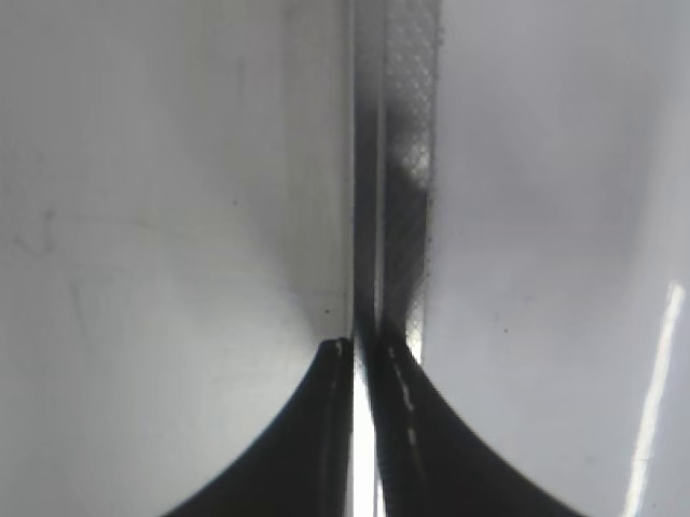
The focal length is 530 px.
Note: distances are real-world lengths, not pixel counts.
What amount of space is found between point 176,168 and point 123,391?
0.058 m

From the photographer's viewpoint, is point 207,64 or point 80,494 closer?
point 207,64

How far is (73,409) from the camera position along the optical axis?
13.0 centimetres

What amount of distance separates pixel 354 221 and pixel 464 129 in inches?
1.15

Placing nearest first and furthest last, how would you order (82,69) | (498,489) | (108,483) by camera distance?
1. (498,489)
2. (82,69)
3. (108,483)

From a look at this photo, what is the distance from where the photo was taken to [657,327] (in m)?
0.125

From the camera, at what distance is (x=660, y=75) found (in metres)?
0.105

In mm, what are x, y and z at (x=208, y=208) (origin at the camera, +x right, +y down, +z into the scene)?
(-29, -7, 113)

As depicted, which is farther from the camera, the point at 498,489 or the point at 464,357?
the point at 464,357

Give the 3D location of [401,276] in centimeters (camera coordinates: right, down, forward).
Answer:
(1.2, 0.8, 11.7)

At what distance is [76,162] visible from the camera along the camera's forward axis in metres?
0.109

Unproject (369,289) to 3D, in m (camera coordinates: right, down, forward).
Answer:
(0.005, 0.011, 0.117)

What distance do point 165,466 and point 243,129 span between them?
0.090 metres

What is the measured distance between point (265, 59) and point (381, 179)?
1.28 inches

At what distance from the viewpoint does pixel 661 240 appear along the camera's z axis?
118 mm

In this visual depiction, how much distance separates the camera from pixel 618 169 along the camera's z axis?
0.112 meters

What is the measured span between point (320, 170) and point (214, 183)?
22mm

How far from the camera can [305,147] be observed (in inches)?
4.28

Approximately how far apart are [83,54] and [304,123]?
43 millimetres

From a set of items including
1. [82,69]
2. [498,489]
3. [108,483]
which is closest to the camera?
[498,489]

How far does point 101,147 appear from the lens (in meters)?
0.108

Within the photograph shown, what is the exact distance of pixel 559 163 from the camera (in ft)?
0.365

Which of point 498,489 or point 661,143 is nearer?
point 498,489
